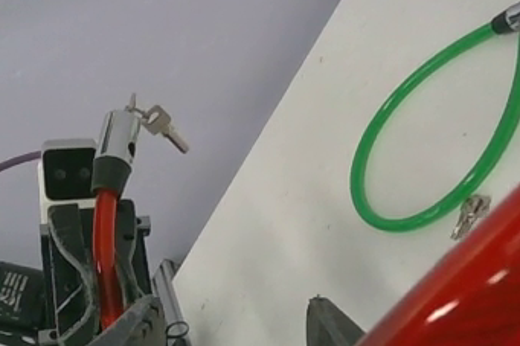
Prompt: What's the approach distance from the fingertips to the small key at column 468, row 208? Reply in plain English.
Response: About 0.256 m.

Prompt: which way to nudge the arm for the small key at column 468, row 208, left or right
Reply in plain English.
Response: Right.

